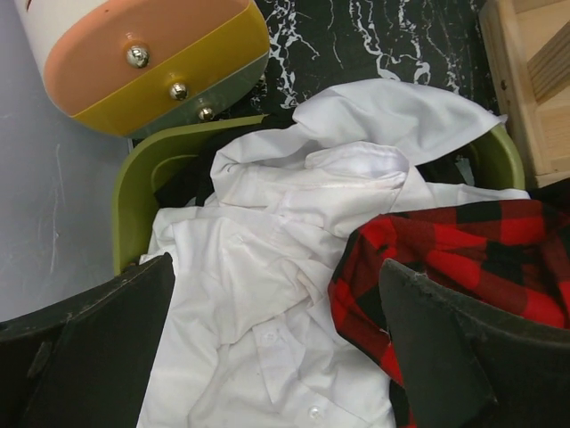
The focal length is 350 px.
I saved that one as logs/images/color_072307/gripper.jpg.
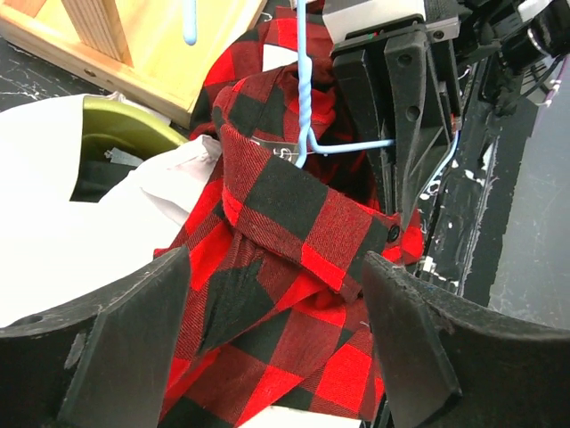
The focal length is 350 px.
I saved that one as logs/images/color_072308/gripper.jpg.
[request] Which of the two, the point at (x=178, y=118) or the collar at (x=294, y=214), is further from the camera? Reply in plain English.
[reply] That's the point at (x=178, y=118).
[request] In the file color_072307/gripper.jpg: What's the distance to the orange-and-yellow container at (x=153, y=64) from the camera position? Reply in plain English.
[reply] Somewhere near 33.3 cm.
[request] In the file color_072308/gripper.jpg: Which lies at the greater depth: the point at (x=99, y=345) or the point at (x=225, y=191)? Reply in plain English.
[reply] The point at (x=225, y=191) is deeper.
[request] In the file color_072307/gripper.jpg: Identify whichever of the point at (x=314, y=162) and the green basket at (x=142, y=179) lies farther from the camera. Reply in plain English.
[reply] It would be the green basket at (x=142, y=179).
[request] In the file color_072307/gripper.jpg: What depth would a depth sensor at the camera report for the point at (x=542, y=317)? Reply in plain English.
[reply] 23.7 cm from the camera.
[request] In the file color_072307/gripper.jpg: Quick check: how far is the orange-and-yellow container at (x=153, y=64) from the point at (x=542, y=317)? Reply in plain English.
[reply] Estimated: 38.4 cm.
